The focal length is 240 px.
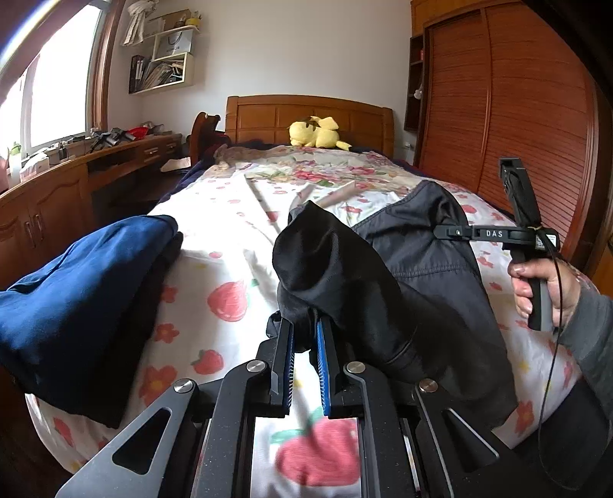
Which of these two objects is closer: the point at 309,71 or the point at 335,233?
the point at 335,233

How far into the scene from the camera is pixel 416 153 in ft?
5.892

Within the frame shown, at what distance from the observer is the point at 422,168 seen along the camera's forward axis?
1.746 m

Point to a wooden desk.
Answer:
(50, 199)

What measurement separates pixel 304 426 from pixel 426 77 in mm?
2378

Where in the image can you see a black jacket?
(418, 249)

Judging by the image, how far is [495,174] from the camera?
95.2 centimetres

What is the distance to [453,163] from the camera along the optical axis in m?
1.337

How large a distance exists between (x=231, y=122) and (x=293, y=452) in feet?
6.421

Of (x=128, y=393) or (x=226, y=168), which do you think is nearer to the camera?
(x=128, y=393)

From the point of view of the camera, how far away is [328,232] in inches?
4.29

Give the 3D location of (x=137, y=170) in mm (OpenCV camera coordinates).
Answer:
(-905, -474, 975)

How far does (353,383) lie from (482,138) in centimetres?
159.9

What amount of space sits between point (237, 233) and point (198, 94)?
1.839 metres

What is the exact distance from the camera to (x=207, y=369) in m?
0.196

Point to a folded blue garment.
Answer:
(84, 291)

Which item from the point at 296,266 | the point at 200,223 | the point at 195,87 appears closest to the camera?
the point at 296,266

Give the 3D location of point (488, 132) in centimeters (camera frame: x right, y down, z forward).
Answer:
(107.7, -74.3, 93.2)

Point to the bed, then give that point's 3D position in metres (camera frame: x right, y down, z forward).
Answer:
[230, 245], at (-0.122, -0.020, 0.370)

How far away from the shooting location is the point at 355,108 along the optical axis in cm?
163.8

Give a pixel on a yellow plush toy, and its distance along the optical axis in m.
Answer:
[316, 132], 1.531 m

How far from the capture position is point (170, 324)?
23.3 centimetres

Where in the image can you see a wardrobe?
[517, 115]
